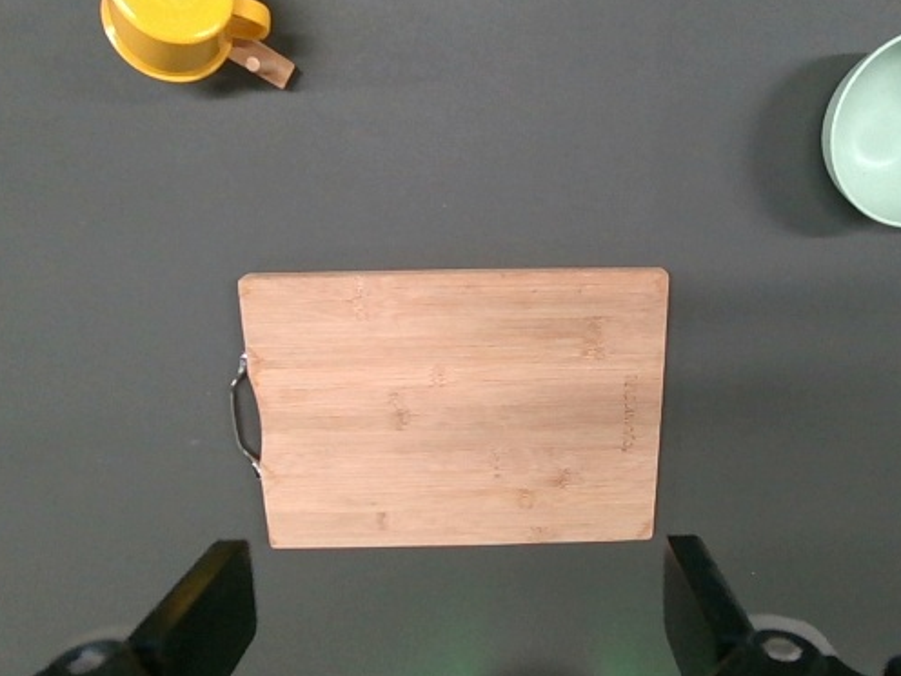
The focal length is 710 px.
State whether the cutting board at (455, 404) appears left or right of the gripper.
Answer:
left
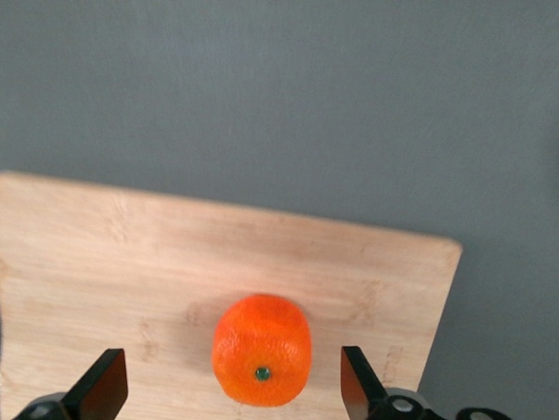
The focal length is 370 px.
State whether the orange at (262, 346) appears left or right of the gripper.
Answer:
right
